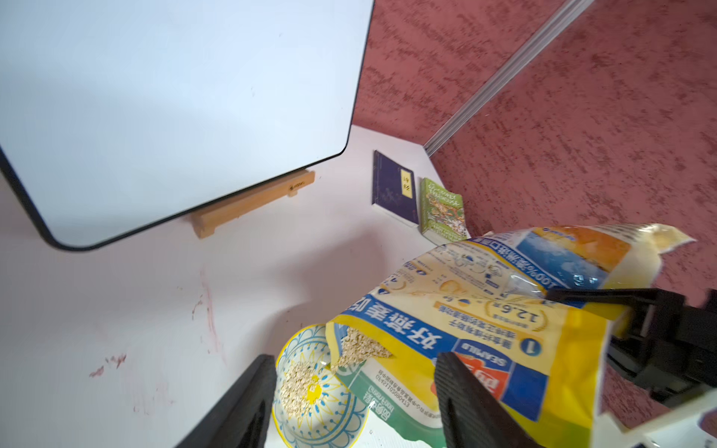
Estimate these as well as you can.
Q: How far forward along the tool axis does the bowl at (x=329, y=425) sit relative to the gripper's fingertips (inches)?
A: Still 3.8 inches.
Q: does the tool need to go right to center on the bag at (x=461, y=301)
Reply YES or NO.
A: YES
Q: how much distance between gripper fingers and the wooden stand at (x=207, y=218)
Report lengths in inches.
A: 10.3 inches, roughly.
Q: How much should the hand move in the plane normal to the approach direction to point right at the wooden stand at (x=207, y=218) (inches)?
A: Move the gripper 6.6 inches left and 1.5 inches down.
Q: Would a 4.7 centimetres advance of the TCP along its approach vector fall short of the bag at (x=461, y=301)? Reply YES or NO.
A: YES
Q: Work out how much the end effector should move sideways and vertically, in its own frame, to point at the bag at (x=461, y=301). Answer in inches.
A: To center the bag at (x=461, y=301) on the tool axis, the gripper moves 3.7 inches right and 2.8 inches down.
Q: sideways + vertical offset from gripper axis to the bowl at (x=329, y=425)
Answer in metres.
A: To center the bowl at (x=329, y=425) on the tool axis, the gripper moves 0.030 metres left and 0.238 metres down.
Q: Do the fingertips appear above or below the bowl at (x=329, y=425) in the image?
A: The fingertips appear above the bowl at (x=329, y=425) in the image.
